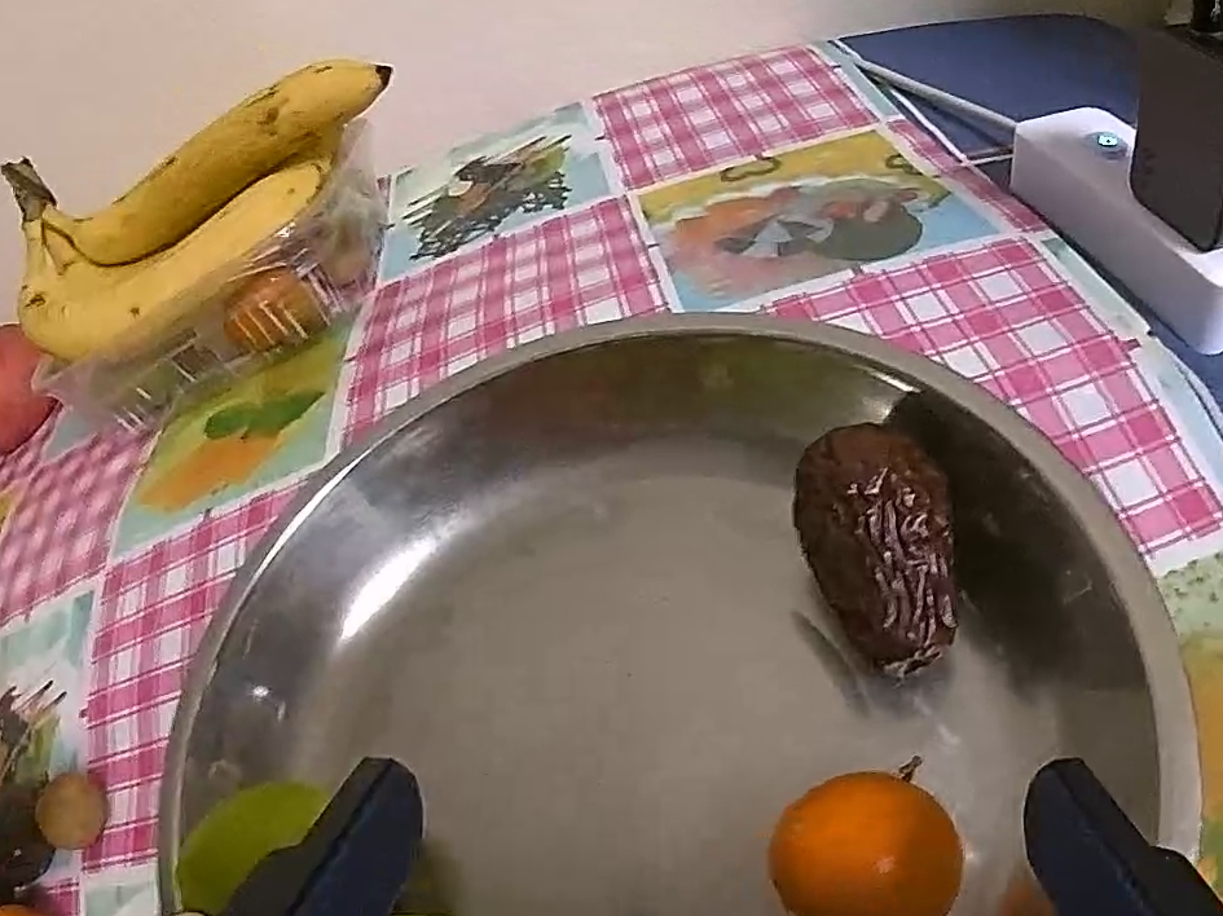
Is the width of the dark brown fruit seen at <867, 490> shorter than 1.5 cm? (yes/no)
=> no
Going by the photo, to move the white charger block seen at <1221, 298> to where the dark brown fruit seen at <867, 490> is, would you go right or left?
=> left
Which direction, right or left, gets the steel bowl seen at <551, 595> over to the white charger block seen at <1221, 298>?
=> right
For the steel bowl seen at <551, 595>, the stationary target, which direction must the orange seen at <867, 858> be moved horizontally in the image?
=> left
If a person carried the steel bowl seen at <551, 595> to the orange seen at <867, 858>, would they be moving it farther from the camera or closer to the camera?
=> closer
With the orange seen at <867, 858> as the fixed target, is the white charger block seen at <1221, 298> moved down or up in the image?
=> down
The white charger block seen at <1221, 298> is fixed in place. Closer to the camera or farther from it: which way does the orange seen at <867, 858> have to go to reach it?
=> farther
